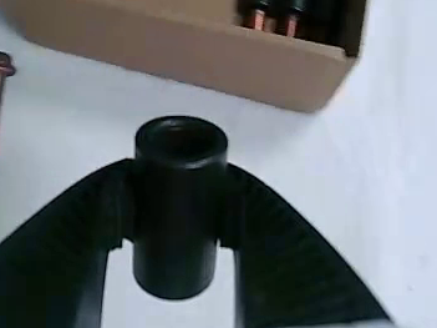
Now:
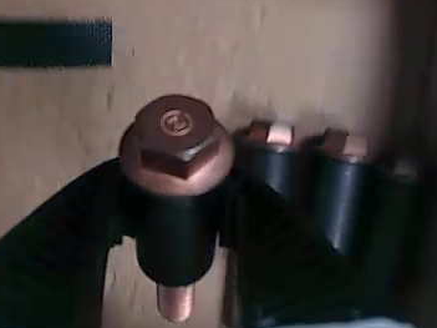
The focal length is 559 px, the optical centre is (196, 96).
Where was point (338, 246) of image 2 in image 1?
[300, 1]
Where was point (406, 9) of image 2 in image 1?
out of view
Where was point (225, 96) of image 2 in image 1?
out of view
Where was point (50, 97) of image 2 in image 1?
out of view
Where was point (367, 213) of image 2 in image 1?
out of view
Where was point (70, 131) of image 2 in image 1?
out of view
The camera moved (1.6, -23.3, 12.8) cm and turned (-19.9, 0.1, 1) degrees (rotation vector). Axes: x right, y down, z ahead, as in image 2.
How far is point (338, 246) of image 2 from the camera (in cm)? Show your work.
In image 1: (300, 1)
Lens distortion: small
Corrected for the turn = (300, 1) rotated by (19.9, -0.1, -1) degrees = (309, -223)
Disparity in y = -223 − 246 = -469 px
Pixels from centre = -223 − 96 = -319 px
Depth = (focal length × move down − pixels from centre × move ahead) ÷ disparity = (559 × (-23.3) − (-319) × 12.8) ÷ (-469) = (-13024.7 − (-4083.2)) ÷ (-469) = -8941.5 ÷ (-469) = 19.1 cm
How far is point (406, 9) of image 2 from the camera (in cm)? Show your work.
In image 1: out of view, so can't triangulate
Depth by eye ≈ 22.1 cm
